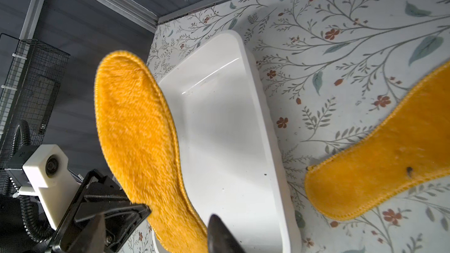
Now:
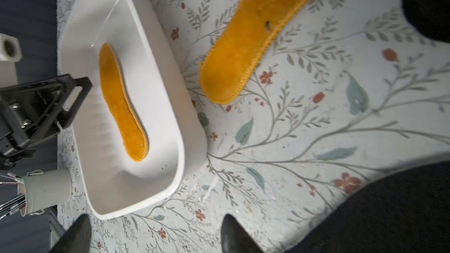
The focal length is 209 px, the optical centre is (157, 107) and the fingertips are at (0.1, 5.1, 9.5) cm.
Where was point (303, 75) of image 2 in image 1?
[445, 237]
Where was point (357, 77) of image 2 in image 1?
out of view
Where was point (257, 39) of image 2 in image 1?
[392, 179]
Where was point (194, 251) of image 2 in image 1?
out of view
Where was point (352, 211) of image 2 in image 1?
out of view
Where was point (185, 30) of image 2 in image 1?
[296, 124]
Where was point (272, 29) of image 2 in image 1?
[414, 177]
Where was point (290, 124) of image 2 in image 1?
out of view
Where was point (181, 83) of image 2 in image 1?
[283, 174]
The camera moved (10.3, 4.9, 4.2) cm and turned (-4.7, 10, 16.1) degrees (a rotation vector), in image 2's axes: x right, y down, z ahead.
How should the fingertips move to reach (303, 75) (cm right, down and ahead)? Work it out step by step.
Match in image 1: (445, 237)
Lens distortion: small
Corrected for the turn = (445, 237) rotated by (4.7, -10, -16.1) degrees = (369, 132)
Disparity in x = 369 − 303 = 66 px
Pixels from centre = 369 − 157 = 212 px
Depth = (focal length × move right − pixels from centre × move ahead) / disparity = (209 × 10.3 − 212 × 4.2) / 66 = (2152.7 − 890.4) / 66 = 1262.3 / 66 = 19.1 cm
Right of the camera = (x − centre x) × depth / focal length = (303 − 157) × 19.1 / 209 = 13.3 cm
Down from the camera = (y − centre y) × depth / focal length = (75 − 107) × 19.1 / 209 = -2.9 cm
Offset = (right, down, depth) − fingertips = (13.3, -2.9, 19.1) − (0.1, 5.1, 9.5) = (13.2, -8.0, 9.6) cm
Between the fingers? no
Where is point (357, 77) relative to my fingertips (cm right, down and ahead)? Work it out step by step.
Match in image 1: out of view, so can't triangulate
Depth by eye ≈ 16.5 cm
Right of the camera ≈ 15.9 cm
Down from the camera ≈ -2.2 cm
Offset = (right, down, depth) − fingertips = (15.9, -2.2, 16.5) − (0.1, 5.1, 9.5) = (15.8, -7.3, 7.0) cm
Between the fingers? no
